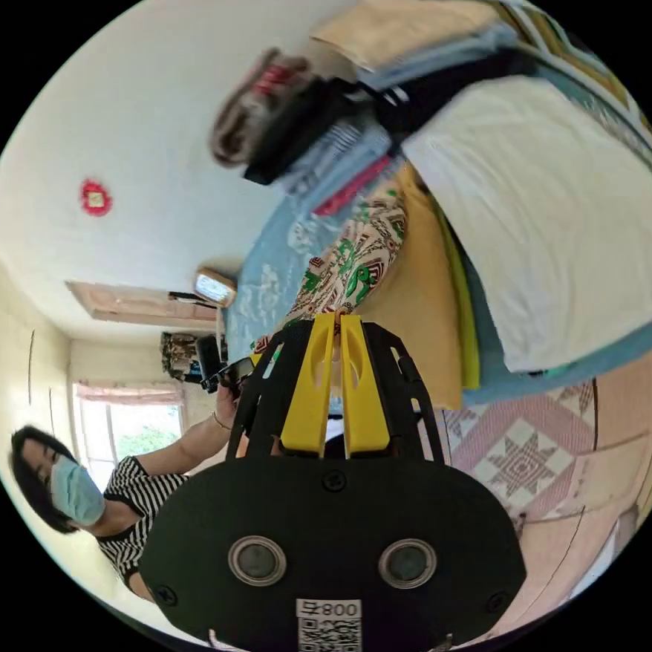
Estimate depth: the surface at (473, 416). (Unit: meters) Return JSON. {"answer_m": 0.754}
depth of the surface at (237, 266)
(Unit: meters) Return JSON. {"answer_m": 1.661}
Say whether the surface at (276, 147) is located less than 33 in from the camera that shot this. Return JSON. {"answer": true}
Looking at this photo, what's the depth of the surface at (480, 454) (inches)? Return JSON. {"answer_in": 27.4}
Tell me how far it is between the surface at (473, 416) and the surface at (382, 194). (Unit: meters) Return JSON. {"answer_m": 0.966}
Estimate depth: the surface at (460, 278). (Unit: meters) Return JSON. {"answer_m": 0.283}
